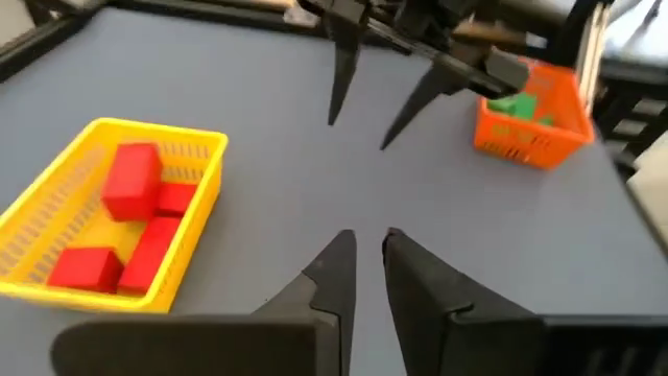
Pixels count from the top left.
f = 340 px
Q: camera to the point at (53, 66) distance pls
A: 43.2 cm
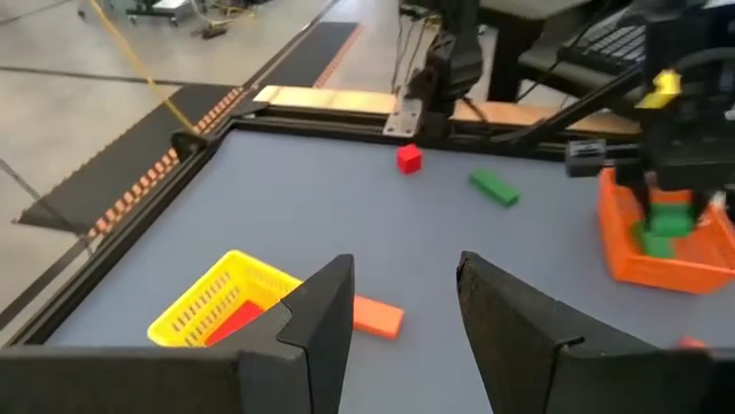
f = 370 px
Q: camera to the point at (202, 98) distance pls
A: 267.8 cm
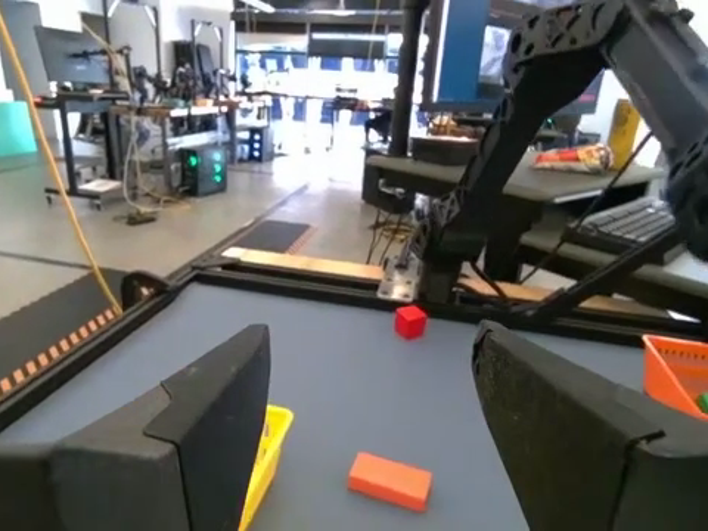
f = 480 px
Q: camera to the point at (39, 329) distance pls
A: 215.9 cm
